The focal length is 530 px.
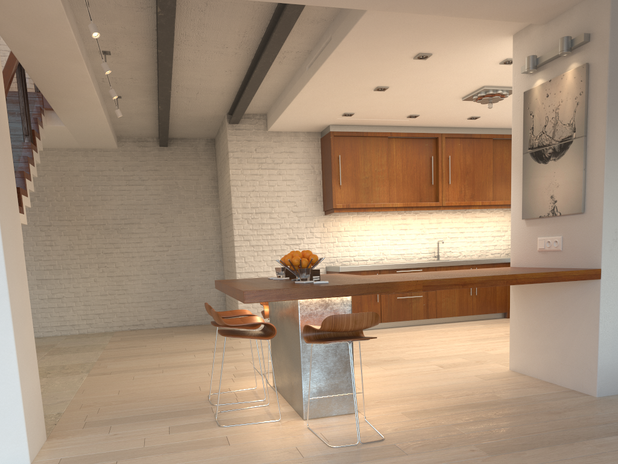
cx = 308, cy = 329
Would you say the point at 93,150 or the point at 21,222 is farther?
the point at 93,150

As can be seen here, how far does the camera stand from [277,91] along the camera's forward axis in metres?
6.28

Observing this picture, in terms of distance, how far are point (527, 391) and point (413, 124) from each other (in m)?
4.63

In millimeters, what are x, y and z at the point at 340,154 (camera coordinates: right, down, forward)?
(424, -2394, 7173)

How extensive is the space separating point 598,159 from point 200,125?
5757 mm

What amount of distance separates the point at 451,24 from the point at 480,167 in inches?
156

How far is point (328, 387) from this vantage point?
357 cm

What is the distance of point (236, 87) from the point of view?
6.06 m

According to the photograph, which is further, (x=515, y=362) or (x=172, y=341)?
(x=172, y=341)

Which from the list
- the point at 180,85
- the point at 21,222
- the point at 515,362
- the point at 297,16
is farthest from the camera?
the point at 180,85

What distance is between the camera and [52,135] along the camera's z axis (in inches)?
282

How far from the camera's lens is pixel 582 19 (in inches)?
143

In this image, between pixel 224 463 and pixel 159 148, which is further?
pixel 159 148

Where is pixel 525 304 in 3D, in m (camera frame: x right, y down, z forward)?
(1.83, -0.22, 4.45)

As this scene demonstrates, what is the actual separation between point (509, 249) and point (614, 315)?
5095 mm

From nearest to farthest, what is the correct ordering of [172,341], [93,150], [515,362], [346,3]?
[346,3], [515,362], [172,341], [93,150]

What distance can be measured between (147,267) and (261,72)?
429 cm

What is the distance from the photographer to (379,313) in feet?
24.4

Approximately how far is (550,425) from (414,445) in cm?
91

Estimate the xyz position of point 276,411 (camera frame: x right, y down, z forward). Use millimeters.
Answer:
(-236, 585, 3780)

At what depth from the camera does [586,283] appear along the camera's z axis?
3790 mm

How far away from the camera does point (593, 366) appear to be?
379 cm

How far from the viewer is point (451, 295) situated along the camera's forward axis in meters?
7.70
